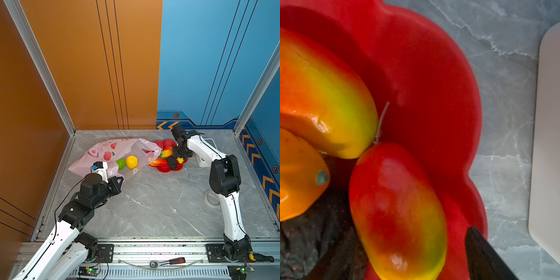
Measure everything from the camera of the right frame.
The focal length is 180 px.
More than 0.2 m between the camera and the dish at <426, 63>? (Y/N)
N
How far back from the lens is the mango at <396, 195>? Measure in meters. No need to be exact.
0.08
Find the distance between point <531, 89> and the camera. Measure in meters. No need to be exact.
0.15
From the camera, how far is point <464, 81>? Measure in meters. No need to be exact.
0.09
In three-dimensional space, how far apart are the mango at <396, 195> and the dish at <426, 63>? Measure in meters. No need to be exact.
0.06
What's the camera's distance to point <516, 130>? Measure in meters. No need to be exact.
0.15
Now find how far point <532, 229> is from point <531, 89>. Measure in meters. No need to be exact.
0.11
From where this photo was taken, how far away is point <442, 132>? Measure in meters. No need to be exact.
0.10
